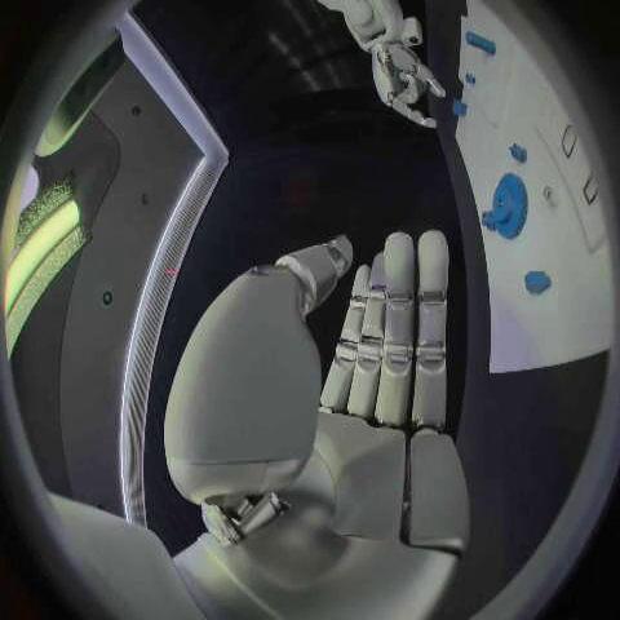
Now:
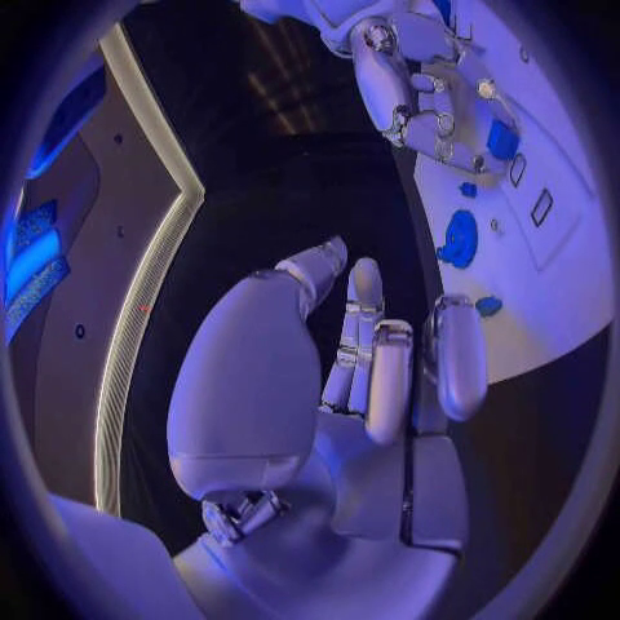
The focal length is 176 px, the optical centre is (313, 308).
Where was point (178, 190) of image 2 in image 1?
[201, 154]
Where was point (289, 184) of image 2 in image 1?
[317, 142]
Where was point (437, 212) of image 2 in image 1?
[482, 174]
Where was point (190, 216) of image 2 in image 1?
[214, 178]
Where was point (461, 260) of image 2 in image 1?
[509, 228]
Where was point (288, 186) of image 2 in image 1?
[316, 145]
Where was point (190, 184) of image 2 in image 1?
[213, 147]
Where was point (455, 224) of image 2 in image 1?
[503, 188]
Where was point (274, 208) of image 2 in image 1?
[301, 167]
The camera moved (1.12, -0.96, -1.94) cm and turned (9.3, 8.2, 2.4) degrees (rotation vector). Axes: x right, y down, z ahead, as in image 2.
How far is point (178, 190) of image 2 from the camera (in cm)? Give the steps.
Same point in image 1: (201, 154)
Lens distortion: too large to triangulate
Estimated depth: about 133.7 cm
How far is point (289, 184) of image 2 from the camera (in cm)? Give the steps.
Same point in image 1: (317, 142)
Lens distortion: too large to triangulate
Estimated depth: about 111.0 cm
